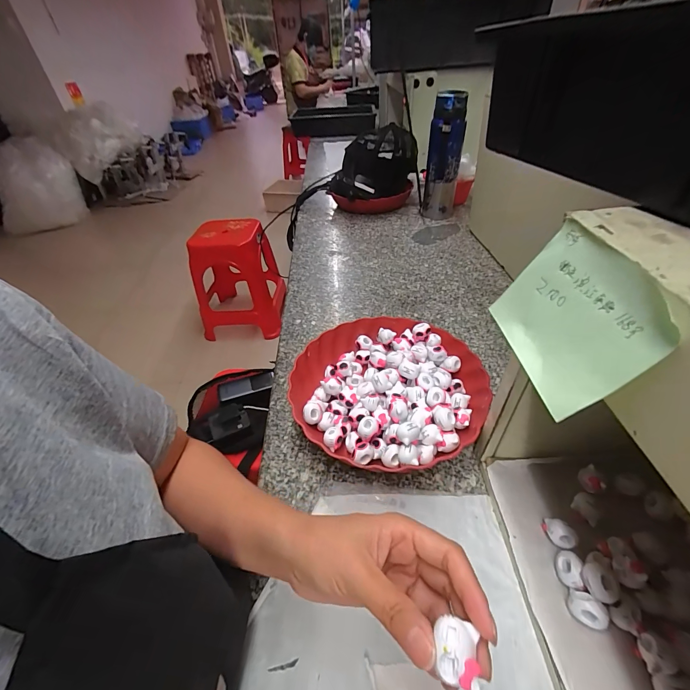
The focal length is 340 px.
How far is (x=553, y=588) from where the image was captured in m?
0.279

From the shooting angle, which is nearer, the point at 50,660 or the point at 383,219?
the point at 50,660

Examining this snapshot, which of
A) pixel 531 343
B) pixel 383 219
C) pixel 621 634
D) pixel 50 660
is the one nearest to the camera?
pixel 50 660

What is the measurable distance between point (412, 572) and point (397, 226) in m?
0.854

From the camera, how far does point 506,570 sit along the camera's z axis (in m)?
0.301

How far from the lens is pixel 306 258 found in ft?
2.614

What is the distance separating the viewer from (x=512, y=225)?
116.5 cm

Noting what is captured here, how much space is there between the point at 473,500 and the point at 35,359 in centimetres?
37.5

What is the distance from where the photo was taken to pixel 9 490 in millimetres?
149

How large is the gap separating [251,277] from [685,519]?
71.87 inches

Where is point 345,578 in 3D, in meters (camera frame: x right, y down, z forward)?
(0.000, 0.129, 0.186)

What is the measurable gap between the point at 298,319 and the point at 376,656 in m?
0.465

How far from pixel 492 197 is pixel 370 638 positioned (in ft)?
3.793

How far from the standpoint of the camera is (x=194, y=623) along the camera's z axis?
189 millimetres

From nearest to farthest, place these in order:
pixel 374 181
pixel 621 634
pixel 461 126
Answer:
1. pixel 621 634
2. pixel 461 126
3. pixel 374 181

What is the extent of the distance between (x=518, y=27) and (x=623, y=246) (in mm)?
174

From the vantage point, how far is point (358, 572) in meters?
0.187

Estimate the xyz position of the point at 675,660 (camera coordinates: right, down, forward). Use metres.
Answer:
(0.228, 0.218, 0.232)

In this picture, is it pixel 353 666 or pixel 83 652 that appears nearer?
pixel 83 652

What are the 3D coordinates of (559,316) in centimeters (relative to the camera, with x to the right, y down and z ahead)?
(12.3, -1.6, 19.2)

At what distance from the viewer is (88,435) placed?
202mm

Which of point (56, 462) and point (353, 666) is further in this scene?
point (353, 666)

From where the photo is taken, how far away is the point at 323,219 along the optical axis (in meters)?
0.991
